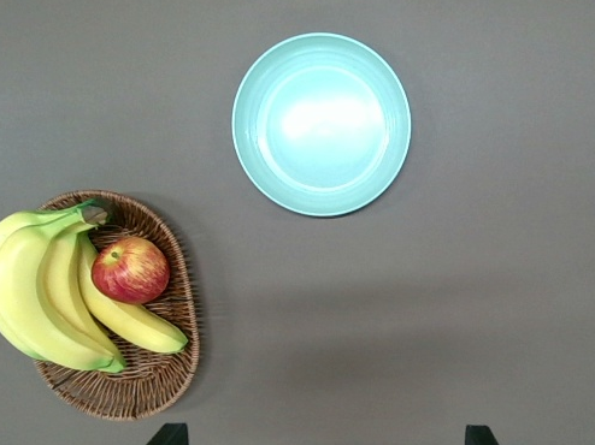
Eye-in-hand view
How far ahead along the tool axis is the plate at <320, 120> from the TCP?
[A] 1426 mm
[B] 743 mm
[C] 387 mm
C
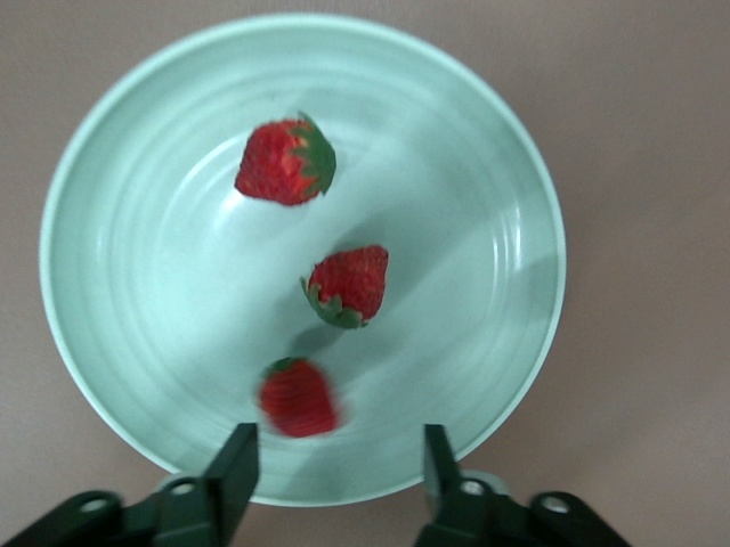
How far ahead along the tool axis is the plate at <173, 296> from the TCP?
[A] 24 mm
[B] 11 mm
A
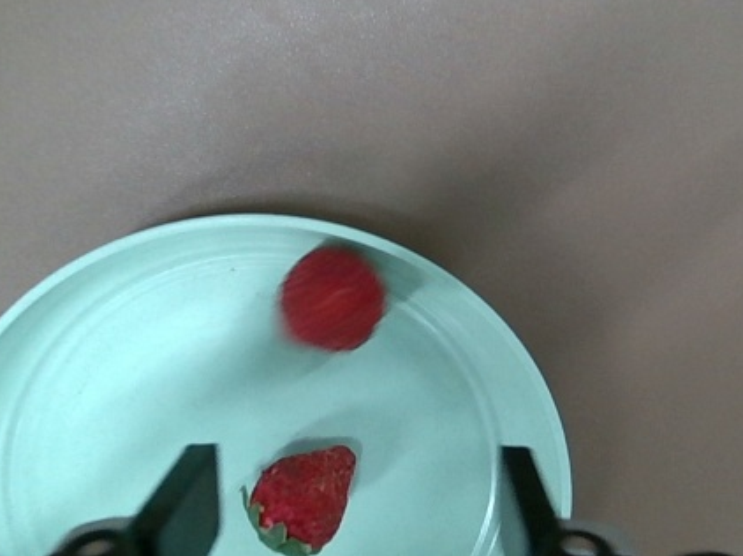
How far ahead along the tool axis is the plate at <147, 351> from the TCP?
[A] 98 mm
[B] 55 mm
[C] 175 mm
B
